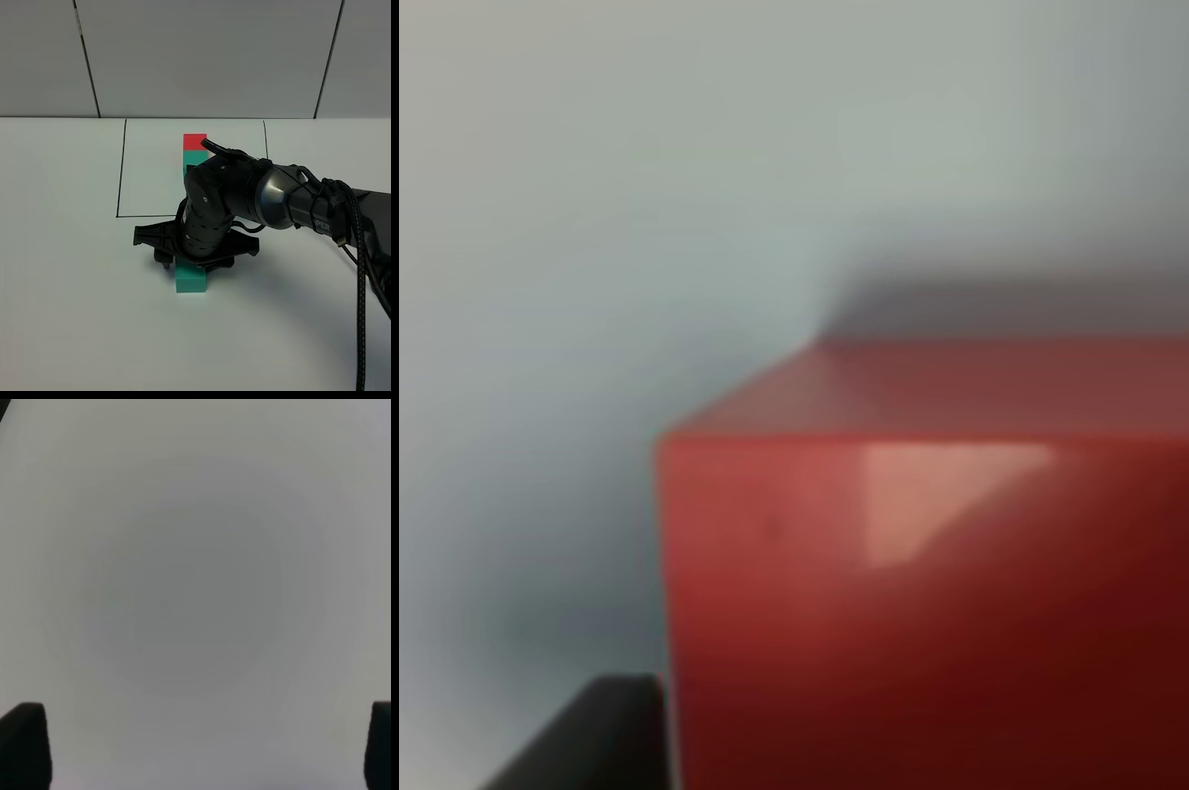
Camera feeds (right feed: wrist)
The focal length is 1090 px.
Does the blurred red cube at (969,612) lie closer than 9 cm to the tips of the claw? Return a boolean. True
